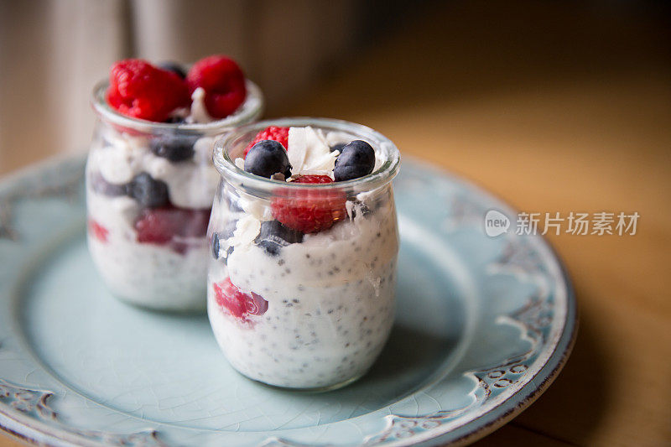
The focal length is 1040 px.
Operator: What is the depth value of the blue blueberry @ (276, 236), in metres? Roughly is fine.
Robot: 0.31 m from the camera.
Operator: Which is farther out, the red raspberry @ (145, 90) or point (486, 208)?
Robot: Point (486, 208) is farther.
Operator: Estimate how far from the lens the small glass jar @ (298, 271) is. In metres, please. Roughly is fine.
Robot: Maybe 0.31 m.
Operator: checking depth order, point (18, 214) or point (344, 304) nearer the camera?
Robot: Should be point (344, 304).
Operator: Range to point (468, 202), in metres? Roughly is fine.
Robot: Roughly 0.44 m.
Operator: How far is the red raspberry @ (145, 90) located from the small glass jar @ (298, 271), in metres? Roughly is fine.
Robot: Close to 0.09 m.
